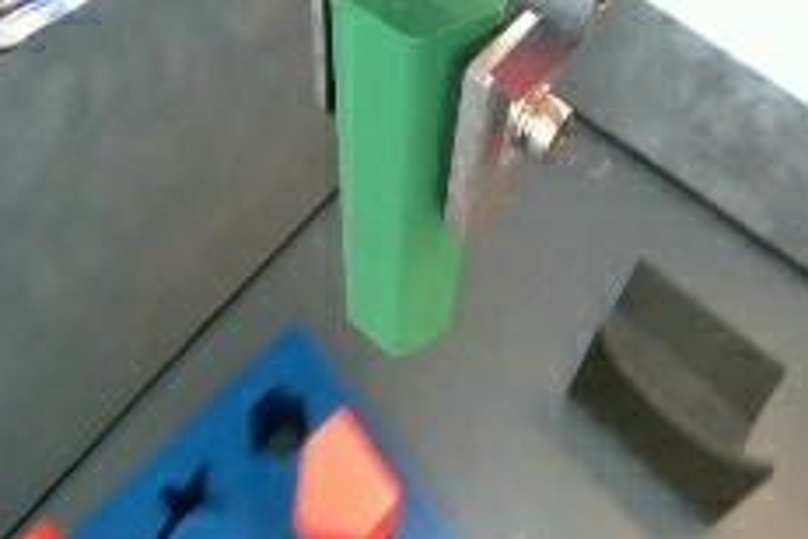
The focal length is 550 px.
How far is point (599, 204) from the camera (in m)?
0.536
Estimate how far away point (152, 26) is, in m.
0.434
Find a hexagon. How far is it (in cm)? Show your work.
Pixel: (348, 498)
Opposite edges: (300, 484), (401, 497)
Span in pixels = √((401 - 300)² + (497 - 484)²) = 102 px
Actual span ≈ 5.6 cm
Distance from the camera = focal length × actual span / span in pixels = 550 × 5.6 / 102 = 30.2 cm
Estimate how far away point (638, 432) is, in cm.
40.1
